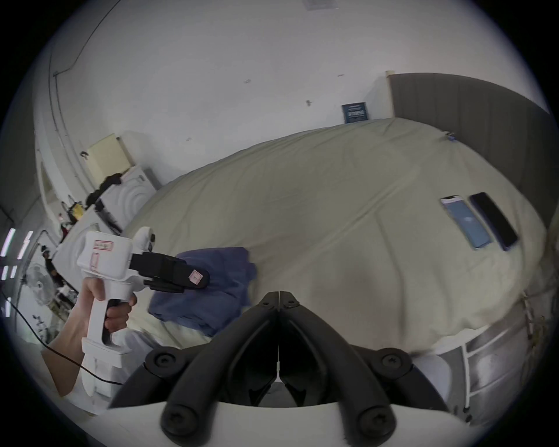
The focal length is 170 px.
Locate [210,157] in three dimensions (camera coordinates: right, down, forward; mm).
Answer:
(-577, -560, 1239)

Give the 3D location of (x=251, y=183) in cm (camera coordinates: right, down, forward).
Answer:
(-9.9, -14.4, 56.8)

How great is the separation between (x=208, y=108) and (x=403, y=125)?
1261 millimetres

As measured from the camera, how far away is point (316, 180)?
444mm

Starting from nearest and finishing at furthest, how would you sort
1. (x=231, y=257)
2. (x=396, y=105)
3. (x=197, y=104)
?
(x=231, y=257)
(x=396, y=105)
(x=197, y=104)

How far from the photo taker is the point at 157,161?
1.273 metres

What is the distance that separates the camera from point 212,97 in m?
0.901

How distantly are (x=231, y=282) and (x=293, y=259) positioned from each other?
11.5 cm

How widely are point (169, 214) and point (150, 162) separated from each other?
3.780 feet

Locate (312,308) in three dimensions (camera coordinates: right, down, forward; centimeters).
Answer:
(4.7, 12.0, 21.3)

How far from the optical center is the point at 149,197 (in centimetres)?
125.5

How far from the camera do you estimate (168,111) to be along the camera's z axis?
950 millimetres

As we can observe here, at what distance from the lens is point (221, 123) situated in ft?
3.437

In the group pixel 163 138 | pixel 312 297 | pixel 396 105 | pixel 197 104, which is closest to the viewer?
pixel 312 297

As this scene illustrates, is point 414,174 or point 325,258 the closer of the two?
point 325,258

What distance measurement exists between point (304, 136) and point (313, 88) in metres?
0.411

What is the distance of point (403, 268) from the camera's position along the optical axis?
200 millimetres

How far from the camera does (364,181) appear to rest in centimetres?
37.4

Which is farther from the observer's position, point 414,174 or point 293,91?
point 293,91

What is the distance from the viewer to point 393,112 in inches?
30.72

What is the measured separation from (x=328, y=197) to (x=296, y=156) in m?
0.328

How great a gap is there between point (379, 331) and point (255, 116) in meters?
1.272

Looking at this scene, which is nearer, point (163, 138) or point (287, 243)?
point (287, 243)
